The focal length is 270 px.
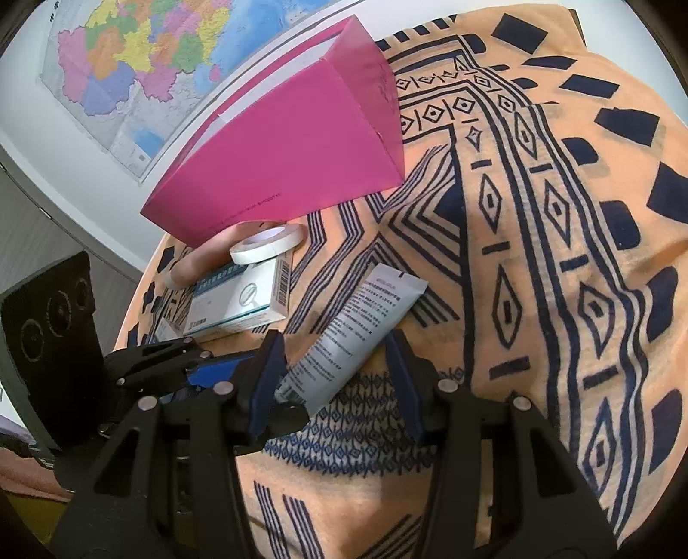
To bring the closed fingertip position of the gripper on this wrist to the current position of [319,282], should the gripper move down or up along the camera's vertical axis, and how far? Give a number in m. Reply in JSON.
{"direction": "up", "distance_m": 0.029}

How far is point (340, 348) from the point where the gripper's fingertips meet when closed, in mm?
3

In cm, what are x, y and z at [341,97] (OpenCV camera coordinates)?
(0.4, -9.8, 12.7)

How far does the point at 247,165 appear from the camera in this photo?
183mm

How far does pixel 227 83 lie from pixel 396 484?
0.555m

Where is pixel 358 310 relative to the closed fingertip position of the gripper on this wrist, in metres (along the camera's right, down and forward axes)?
(0.011, -0.016, 0.006)

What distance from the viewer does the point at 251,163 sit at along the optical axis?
181 millimetres

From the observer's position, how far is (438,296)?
0.123m

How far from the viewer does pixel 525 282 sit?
0.099 metres

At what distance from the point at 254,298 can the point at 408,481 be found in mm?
145

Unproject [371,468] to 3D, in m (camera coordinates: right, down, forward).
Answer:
(0.017, 0.089, 0.094)

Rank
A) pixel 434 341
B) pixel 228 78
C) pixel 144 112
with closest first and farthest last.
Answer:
pixel 434 341 < pixel 228 78 < pixel 144 112

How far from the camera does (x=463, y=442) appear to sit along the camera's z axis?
51 mm

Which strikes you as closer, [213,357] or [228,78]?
[213,357]

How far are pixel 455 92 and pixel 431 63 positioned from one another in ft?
0.313

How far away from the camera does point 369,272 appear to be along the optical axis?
0.156 metres

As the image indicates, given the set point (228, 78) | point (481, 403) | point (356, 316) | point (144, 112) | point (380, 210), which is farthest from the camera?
point (144, 112)

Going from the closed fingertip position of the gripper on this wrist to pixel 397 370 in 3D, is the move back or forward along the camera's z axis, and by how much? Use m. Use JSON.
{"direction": "back", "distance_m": 0.035}

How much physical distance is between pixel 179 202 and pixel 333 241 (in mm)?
169

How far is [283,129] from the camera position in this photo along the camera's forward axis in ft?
0.499

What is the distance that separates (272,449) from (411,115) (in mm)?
301

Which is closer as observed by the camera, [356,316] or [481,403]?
[481,403]

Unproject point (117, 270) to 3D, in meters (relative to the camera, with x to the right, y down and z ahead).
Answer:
(-1.171, -0.002, 1.084)

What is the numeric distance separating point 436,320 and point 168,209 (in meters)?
0.276

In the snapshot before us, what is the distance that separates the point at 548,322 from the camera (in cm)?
8.4

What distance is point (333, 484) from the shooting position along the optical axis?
97 millimetres

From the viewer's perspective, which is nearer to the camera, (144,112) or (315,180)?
(315,180)
